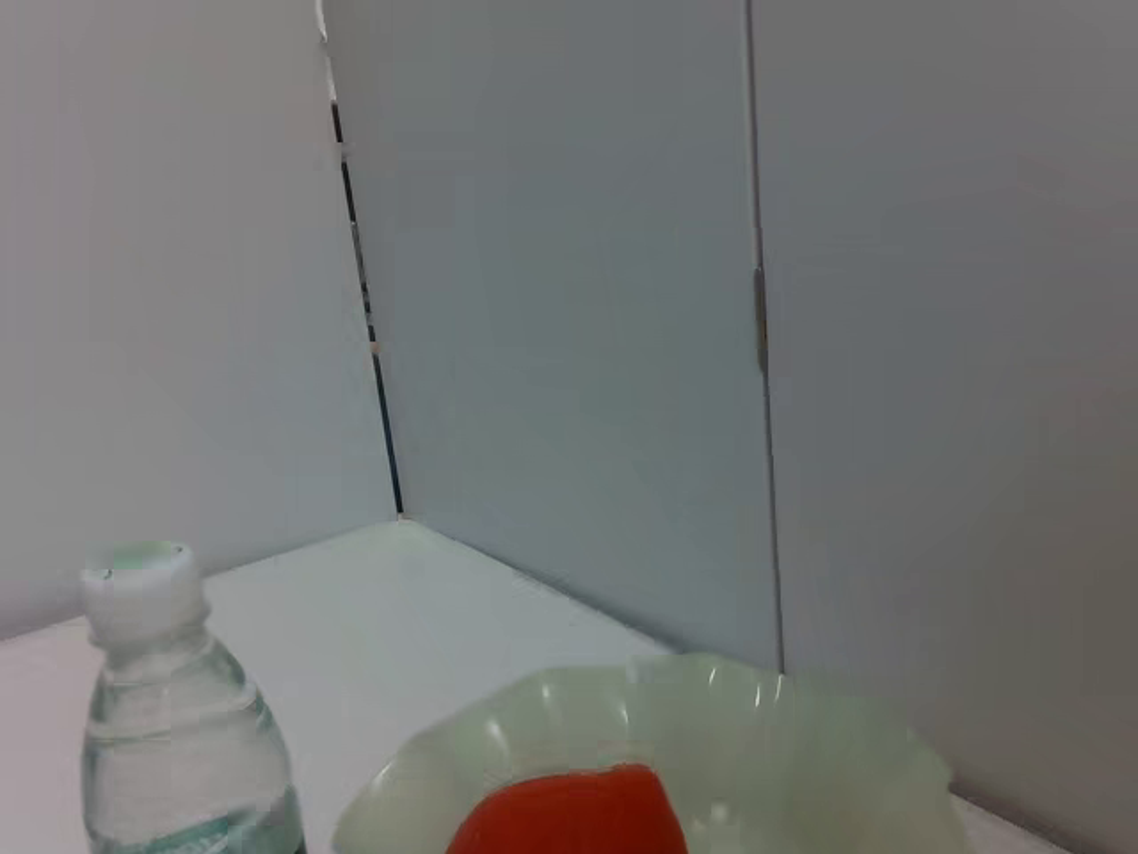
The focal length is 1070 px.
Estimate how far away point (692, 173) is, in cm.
50.4
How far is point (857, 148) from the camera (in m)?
0.43
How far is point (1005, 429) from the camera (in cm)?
40.6
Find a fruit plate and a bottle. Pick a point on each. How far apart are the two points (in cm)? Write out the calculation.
Fruit plate: at (772, 764), depth ≈ 43.8 cm
Bottle: at (187, 774), depth ≈ 30.6 cm
Offset in the image plane ≈ 19.2 cm
Depth offset = 43.8 - 30.6 = 13.2 cm
Straight-line distance = sqrt(offset in the image plane^2 + depth offset^2) = sqrt(19.2^2 + 13.2^2) = 23.3 cm
